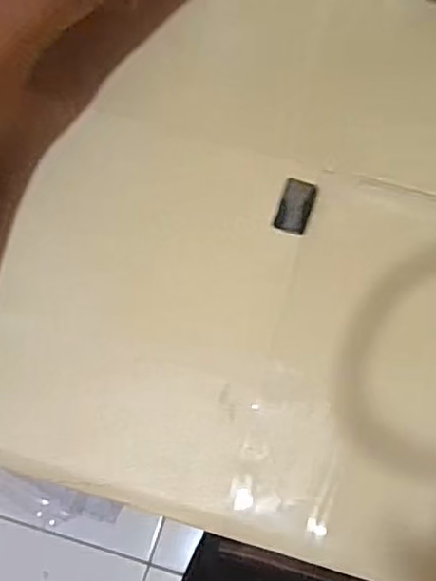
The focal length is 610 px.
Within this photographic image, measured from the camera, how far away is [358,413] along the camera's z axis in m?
0.24

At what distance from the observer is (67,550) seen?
1.08 m

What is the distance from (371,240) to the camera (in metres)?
0.26

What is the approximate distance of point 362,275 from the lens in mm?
253

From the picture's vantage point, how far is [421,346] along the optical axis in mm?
240

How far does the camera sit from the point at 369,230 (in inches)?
10.15

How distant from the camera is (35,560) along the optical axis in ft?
3.58

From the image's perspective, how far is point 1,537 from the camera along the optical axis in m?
1.13

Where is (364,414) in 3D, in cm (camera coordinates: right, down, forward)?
(6.0, 5.1, 24.0)

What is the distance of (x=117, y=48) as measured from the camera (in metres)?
0.29
